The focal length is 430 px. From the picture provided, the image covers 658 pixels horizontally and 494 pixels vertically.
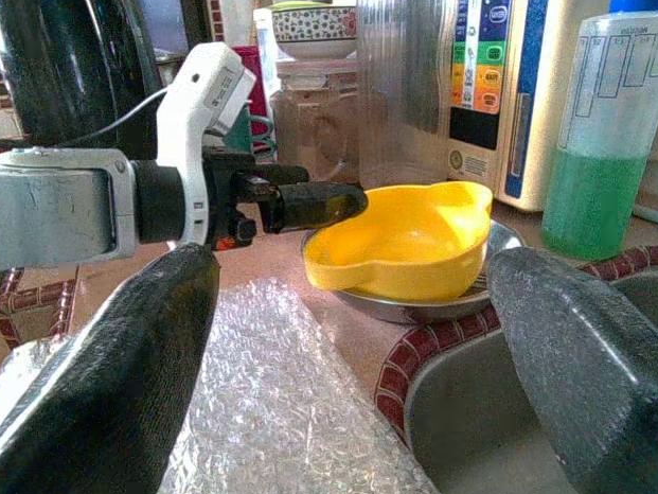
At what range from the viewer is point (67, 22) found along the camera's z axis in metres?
0.394

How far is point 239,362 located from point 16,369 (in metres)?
0.127

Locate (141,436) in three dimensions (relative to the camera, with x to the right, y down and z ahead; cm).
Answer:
(-2.8, 2.8, 6.3)

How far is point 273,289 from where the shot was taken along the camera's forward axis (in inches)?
11.77

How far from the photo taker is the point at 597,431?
0.064 metres

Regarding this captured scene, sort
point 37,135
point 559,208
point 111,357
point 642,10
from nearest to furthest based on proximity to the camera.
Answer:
point 111,357 → point 642,10 → point 559,208 → point 37,135

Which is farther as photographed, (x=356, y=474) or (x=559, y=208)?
(x=559, y=208)

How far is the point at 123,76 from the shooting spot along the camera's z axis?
37.1cm

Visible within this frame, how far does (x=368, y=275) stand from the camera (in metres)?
0.250

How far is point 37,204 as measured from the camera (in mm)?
187

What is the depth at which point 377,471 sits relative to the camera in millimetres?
167

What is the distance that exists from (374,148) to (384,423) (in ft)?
1.061

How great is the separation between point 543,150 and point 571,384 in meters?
0.325

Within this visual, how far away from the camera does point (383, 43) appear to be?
400mm

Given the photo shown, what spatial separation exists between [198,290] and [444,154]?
39.7cm

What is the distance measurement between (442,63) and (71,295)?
1.257 ft

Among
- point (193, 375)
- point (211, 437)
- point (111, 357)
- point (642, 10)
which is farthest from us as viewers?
point (642, 10)

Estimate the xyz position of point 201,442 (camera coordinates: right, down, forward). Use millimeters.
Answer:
(-55, 84, 184)

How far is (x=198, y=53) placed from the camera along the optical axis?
0.226 metres

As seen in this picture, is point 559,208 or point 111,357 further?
point 559,208

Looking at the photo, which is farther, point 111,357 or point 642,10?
point 642,10

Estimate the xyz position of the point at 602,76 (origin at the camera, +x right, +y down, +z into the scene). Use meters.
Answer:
(0.184, -0.115, 0.282)

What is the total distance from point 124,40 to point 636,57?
39.1cm
